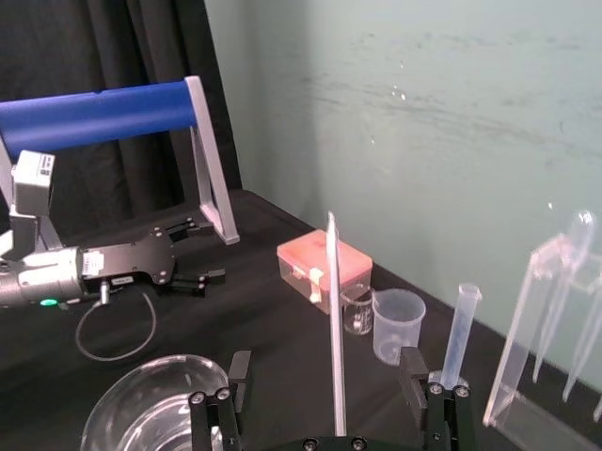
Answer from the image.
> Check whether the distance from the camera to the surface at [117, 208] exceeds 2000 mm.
No
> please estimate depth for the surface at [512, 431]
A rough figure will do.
33 cm
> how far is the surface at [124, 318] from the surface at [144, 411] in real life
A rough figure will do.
26 cm
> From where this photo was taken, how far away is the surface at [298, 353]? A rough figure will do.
44 cm
